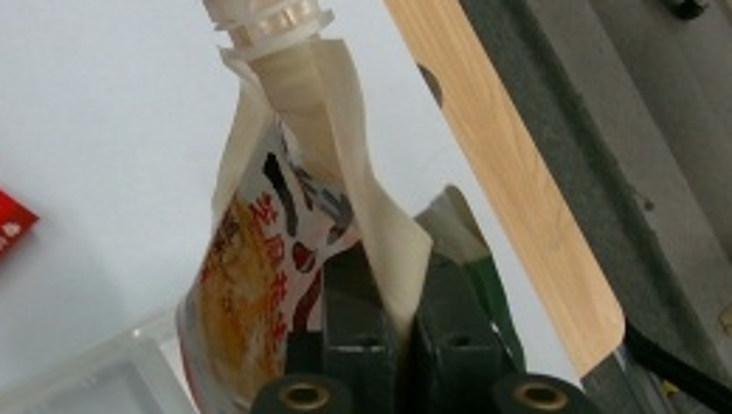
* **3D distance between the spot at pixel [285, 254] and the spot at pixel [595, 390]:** 124.6 cm.
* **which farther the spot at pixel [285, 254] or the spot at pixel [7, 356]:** The spot at pixel [7, 356].
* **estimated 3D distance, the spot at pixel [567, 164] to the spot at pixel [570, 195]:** 7.2 cm.
